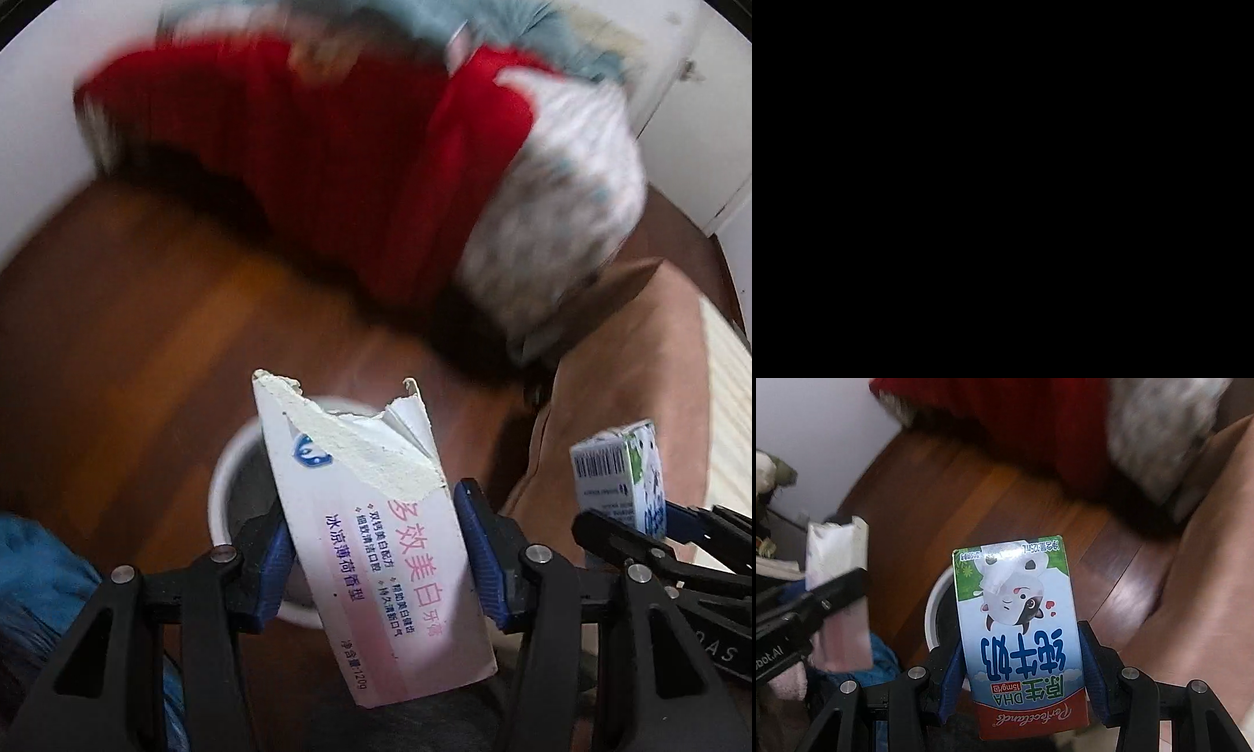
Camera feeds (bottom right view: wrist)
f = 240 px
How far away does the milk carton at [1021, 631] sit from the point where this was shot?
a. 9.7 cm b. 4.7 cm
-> a
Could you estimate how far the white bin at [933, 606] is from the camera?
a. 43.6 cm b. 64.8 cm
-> a
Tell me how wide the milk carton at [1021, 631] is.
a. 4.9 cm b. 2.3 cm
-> a
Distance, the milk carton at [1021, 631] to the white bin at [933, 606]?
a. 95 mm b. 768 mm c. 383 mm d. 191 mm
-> c
